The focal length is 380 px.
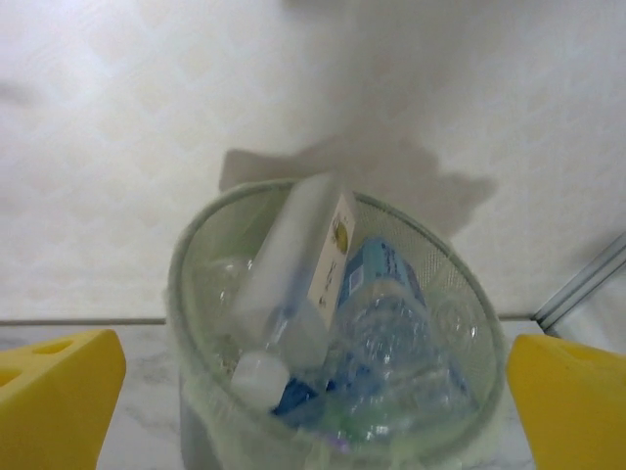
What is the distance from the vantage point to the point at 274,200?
14.97 inches

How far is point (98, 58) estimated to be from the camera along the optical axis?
0.963 ft

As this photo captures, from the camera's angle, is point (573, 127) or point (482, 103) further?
point (573, 127)

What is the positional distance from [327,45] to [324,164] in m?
0.122

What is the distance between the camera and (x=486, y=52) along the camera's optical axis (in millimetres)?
357

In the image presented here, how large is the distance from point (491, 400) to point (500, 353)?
4.1cm

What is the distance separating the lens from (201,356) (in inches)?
8.81

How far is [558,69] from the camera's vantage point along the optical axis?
38.5 cm

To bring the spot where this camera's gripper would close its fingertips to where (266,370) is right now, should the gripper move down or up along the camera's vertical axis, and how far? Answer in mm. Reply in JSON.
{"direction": "down", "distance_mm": 49}

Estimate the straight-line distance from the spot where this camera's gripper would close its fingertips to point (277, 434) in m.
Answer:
0.132

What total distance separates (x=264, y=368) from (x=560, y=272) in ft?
2.228

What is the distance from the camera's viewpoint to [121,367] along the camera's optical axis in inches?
3.82

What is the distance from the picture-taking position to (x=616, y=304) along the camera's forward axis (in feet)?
2.241

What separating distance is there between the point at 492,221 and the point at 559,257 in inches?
8.36

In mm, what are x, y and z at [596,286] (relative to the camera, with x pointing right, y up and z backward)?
(528, -98, -703)

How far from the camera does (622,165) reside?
51.8cm

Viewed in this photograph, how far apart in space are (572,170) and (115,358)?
1.901ft

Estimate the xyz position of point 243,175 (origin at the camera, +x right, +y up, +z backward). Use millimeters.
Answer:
(-71, 60, -399)

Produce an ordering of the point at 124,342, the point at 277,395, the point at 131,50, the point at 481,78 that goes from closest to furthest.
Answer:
the point at 277,395 → the point at 131,50 → the point at 481,78 → the point at 124,342

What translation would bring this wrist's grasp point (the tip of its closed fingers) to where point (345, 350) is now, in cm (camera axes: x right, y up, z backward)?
(2.3, -5.3, -17.6)

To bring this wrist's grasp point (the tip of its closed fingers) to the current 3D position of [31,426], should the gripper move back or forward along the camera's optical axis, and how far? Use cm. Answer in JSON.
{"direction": "back", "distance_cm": 2.9}

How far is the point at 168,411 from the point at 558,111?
570 millimetres

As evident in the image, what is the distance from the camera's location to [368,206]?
40.3 centimetres

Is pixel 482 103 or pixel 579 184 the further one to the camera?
pixel 579 184

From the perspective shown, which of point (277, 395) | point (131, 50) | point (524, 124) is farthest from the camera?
point (524, 124)

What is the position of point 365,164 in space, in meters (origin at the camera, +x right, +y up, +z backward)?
(0.059, 0.076, -0.422)

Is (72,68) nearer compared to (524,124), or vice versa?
(72,68)
